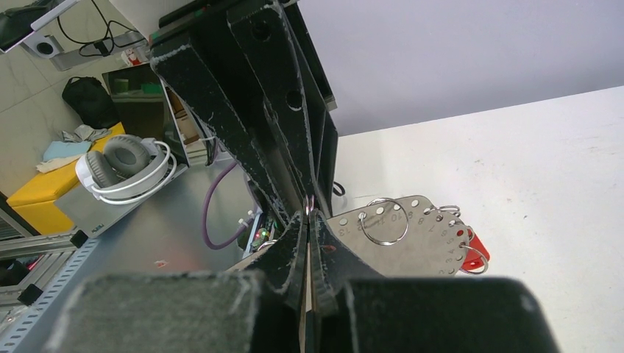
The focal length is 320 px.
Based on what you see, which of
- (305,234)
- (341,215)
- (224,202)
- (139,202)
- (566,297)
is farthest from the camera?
(139,202)

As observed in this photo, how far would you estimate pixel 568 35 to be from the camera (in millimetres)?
598

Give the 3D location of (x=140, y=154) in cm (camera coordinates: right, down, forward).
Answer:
(-40.3, -5.7, 73.7)

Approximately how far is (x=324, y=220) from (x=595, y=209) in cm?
43.9

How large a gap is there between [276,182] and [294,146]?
0.070ft

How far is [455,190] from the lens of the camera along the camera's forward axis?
0.482 meters

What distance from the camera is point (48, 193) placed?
1.909m

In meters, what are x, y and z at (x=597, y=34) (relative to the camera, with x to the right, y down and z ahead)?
(0.537, -0.272, 0.594)

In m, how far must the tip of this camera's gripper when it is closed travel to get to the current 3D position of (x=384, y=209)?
0.037

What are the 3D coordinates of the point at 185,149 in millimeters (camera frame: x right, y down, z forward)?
(-288, -67, 719)

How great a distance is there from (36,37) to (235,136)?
2.380ft

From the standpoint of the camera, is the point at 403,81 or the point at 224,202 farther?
the point at 403,81

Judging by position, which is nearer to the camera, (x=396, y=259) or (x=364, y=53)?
(x=396, y=259)

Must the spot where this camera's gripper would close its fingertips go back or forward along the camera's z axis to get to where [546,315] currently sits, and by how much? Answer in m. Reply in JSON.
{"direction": "forward", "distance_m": 0.164}

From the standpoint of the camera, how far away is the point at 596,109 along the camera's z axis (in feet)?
1.796

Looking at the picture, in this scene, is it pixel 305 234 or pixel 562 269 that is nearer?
pixel 305 234

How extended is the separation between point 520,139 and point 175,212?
0.646 metres

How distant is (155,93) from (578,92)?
0.913m

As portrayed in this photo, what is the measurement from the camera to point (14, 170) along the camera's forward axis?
2.103 meters

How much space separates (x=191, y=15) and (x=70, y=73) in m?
3.144

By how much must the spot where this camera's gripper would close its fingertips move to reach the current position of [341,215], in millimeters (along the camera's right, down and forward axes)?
(15, 0, 2)

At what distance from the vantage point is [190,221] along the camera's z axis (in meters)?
0.596

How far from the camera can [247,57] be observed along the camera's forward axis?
130 mm

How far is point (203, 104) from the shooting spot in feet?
0.462

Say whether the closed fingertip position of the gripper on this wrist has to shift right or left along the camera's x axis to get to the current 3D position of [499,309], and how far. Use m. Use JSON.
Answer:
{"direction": "right", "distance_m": 0.020}

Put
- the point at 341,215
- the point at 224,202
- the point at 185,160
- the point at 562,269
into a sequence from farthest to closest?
the point at 185,160
the point at 224,202
the point at 562,269
the point at 341,215

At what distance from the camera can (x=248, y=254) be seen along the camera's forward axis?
1.613 feet
